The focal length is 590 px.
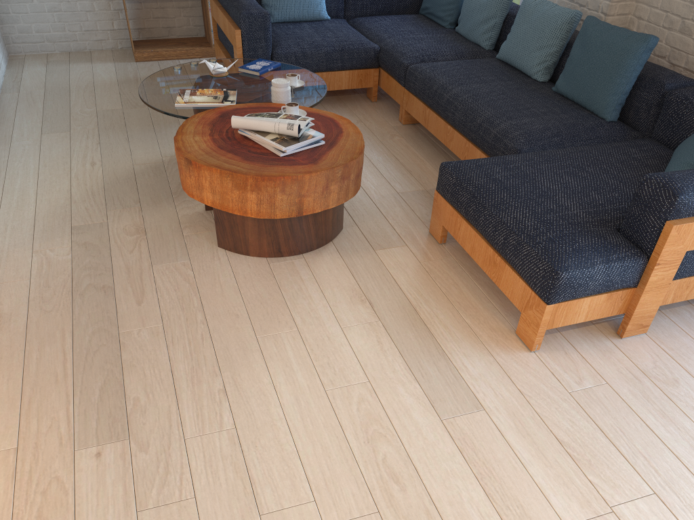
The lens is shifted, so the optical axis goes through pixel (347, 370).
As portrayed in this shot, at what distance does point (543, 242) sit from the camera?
2.28 m

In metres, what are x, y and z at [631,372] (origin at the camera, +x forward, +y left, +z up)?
(2.34, -1.13, -0.01)

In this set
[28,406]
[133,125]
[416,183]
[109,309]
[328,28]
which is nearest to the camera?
[28,406]

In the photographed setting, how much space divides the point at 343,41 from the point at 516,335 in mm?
2879

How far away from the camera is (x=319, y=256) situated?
2885 millimetres

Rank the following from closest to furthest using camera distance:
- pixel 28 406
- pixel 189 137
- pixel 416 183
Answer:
pixel 28 406 < pixel 189 137 < pixel 416 183

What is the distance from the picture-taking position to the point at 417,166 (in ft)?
12.1

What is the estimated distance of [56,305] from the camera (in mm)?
2530

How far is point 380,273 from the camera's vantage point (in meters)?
2.79

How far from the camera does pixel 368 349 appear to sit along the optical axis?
2388mm

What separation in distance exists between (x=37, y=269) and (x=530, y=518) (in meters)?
2.37

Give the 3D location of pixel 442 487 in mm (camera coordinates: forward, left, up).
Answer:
(1905, -309, -378)

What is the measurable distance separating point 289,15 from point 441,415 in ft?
12.3

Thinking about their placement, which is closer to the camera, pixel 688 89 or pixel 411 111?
pixel 688 89

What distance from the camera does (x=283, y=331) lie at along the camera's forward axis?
246 cm

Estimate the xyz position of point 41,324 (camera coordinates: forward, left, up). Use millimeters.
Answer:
(2435, 1261, 187)

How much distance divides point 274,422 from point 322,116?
1773mm

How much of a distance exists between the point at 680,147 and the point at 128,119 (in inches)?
134

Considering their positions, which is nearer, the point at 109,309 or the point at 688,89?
the point at 109,309

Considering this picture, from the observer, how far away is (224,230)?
2817 millimetres

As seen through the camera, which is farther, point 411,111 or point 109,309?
point 411,111

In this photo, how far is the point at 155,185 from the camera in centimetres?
337

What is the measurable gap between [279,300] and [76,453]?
106cm
